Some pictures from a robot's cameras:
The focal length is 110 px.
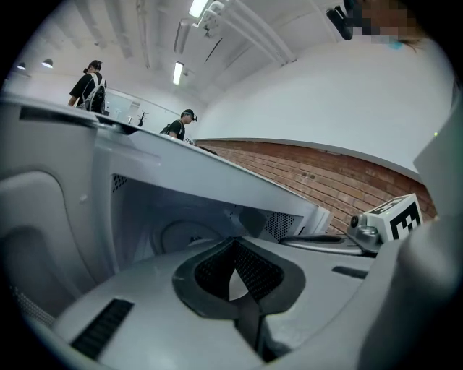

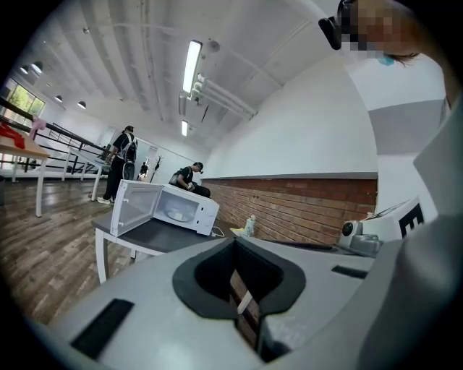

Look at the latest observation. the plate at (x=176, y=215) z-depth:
0.73 m
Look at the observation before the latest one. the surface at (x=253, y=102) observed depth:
1.42 m
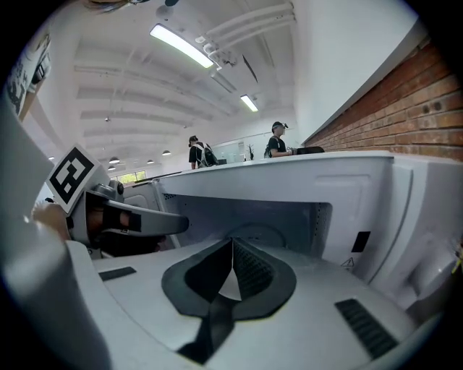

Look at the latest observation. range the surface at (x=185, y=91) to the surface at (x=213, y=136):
2.56 m
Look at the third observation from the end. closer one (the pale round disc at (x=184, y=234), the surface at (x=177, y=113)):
the pale round disc at (x=184, y=234)
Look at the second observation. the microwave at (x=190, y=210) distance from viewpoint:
1.00 m
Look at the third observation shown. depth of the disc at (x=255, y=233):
0.30 m
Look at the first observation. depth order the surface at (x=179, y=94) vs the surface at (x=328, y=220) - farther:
the surface at (x=179, y=94)
